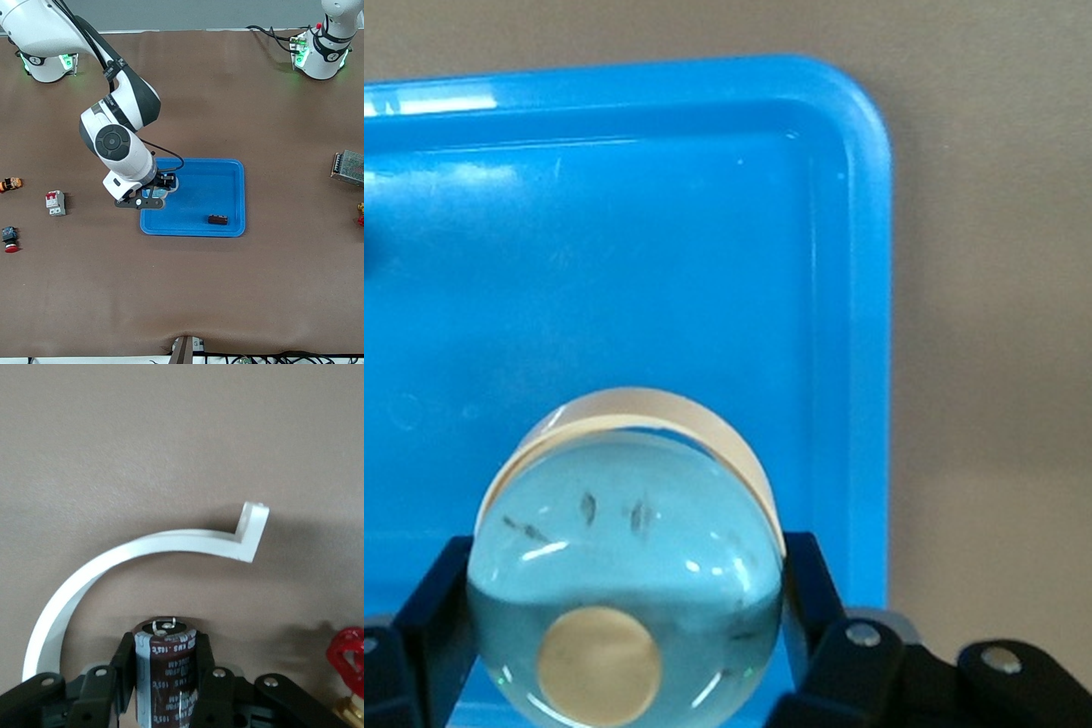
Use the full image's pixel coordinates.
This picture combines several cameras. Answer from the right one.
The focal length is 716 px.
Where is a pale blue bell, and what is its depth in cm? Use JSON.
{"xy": [628, 587], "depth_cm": 11.2}
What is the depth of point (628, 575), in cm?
11.2
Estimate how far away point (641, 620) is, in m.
0.112
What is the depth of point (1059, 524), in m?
0.280
